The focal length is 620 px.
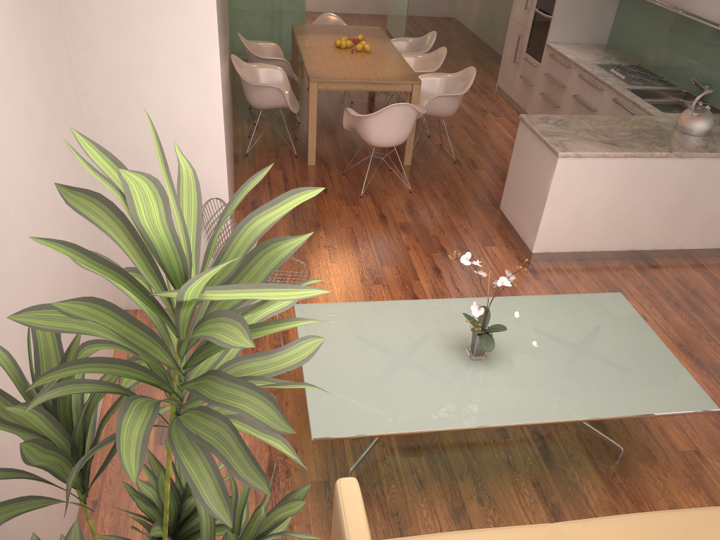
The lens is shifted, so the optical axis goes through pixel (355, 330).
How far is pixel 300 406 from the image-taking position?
11.3 feet

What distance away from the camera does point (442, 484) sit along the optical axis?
3.08 metres

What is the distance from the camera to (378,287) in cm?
441

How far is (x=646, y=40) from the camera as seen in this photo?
20.5 ft

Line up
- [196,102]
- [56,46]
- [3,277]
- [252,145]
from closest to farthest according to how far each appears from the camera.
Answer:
[3,277]
[56,46]
[196,102]
[252,145]

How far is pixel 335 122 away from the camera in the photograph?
695 centimetres

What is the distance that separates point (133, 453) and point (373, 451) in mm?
2228

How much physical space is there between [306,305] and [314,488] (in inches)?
36.4

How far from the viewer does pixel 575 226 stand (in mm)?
4680

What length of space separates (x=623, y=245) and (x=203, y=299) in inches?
176

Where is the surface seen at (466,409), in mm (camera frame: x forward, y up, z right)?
(2710, -346, 485)

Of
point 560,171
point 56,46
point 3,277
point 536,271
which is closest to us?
point 3,277

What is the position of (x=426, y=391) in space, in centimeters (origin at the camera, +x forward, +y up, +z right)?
(278, -27, 32)

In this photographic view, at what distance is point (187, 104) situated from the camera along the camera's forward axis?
3.28 metres

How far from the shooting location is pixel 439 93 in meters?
6.28

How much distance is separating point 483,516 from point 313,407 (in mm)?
1004

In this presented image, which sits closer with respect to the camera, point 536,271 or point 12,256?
point 12,256

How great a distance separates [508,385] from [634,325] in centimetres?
94

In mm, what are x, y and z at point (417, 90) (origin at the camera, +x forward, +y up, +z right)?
(5699, 2203, 569)

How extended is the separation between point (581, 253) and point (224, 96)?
2.91 m

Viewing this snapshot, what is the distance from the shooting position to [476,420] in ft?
8.74

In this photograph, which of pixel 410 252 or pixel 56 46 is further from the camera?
pixel 410 252

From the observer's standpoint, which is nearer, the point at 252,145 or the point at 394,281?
the point at 394,281
